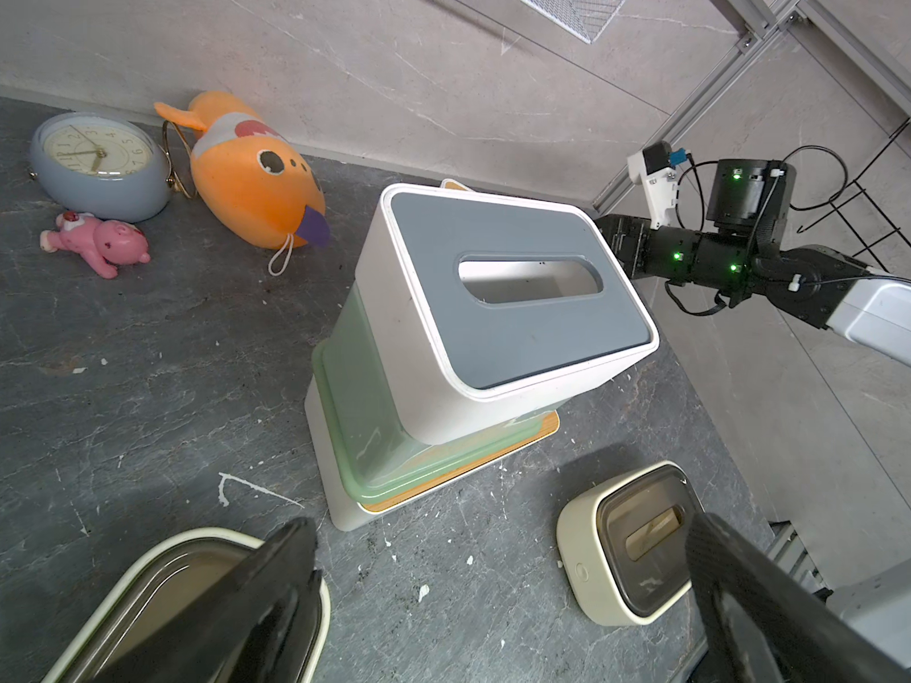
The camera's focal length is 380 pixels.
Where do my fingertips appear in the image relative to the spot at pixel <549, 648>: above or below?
above
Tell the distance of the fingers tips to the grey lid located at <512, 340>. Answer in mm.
110
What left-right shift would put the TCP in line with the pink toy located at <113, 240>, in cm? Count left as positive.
32.6
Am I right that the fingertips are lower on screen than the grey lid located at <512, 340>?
yes
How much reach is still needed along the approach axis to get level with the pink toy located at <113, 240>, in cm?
25.3
